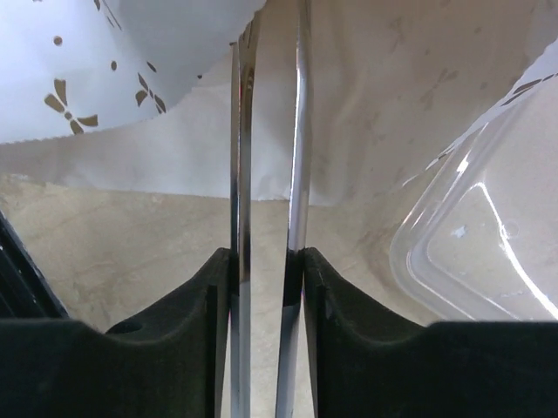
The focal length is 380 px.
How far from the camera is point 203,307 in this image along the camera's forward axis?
86 millimetres

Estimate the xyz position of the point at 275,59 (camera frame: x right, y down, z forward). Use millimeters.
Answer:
(-2, -80, 203)

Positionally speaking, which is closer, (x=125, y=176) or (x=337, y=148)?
(x=337, y=148)

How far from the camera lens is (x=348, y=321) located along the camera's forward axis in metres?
0.076

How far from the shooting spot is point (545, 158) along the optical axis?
0.198 metres

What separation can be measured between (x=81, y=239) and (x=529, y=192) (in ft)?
0.849

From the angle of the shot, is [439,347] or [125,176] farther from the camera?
[125,176]

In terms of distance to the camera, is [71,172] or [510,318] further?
[71,172]

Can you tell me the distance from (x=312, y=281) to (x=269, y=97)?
0.412 ft

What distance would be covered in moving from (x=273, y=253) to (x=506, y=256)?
127 millimetres

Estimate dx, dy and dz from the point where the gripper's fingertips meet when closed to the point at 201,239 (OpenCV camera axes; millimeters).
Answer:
(-41, 0, 73)

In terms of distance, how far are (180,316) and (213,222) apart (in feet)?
0.472

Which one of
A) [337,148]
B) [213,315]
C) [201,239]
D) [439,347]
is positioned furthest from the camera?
[201,239]

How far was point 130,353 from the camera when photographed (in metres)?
0.044

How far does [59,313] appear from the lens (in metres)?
0.235

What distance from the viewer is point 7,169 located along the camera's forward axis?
0.762 feet

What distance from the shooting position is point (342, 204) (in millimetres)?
211

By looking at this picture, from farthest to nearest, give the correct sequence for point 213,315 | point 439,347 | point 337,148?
point 337,148
point 213,315
point 439,347

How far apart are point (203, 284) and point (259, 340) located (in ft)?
0.436

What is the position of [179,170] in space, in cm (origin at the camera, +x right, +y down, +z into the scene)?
(-5.9, -2.3, 22.1)

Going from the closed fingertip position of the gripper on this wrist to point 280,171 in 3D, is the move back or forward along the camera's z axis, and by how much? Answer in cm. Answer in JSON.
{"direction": "forward", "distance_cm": 6.3}

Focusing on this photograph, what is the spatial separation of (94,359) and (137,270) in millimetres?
200

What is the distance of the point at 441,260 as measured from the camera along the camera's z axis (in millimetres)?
207

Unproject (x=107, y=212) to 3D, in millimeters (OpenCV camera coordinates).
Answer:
(-105, 2, 228)

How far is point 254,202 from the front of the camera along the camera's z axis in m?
0.217

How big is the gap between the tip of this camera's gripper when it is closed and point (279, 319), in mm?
84

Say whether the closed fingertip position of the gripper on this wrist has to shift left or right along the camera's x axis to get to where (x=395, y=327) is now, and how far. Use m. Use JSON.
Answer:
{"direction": "right", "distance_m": 0.027}
